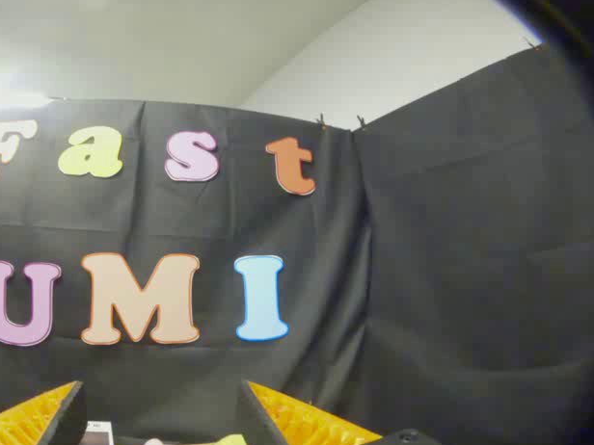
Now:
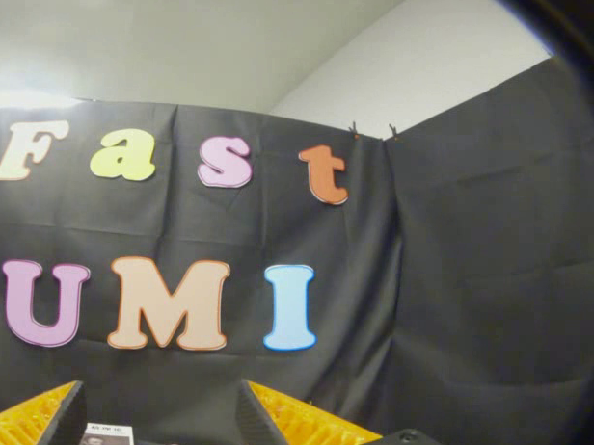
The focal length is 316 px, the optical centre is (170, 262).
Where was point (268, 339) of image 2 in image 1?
[241, 330]
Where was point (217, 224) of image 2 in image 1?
[185, 218]
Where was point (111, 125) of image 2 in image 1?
[79, 123]
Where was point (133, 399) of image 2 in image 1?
[109, 394]
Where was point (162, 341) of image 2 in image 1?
[135, 336]
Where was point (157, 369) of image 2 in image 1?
[131, 364]
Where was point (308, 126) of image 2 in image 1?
[275, 119]
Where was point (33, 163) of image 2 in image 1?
[1, 163]
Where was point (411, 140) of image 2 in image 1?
[379, 130]
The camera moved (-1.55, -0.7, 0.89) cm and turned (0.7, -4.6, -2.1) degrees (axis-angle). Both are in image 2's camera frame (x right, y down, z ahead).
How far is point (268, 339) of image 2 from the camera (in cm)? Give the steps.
In image 1: (241, 330)
Lens distortion: too large to triangulate
Depth by eye ≈ 89.1 cm
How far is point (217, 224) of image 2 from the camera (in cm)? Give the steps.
In image 1: (185, 218)
Lens distortion: too large to triangulate
Depth by eye ≈ 98.5 cm
